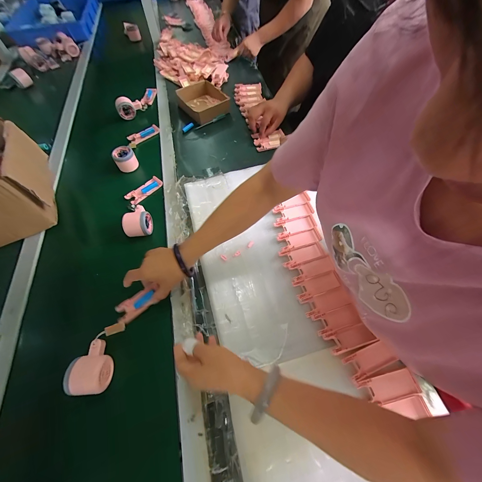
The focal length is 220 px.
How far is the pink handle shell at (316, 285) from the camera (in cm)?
49.2
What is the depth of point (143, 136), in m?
0.748
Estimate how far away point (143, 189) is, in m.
0.626
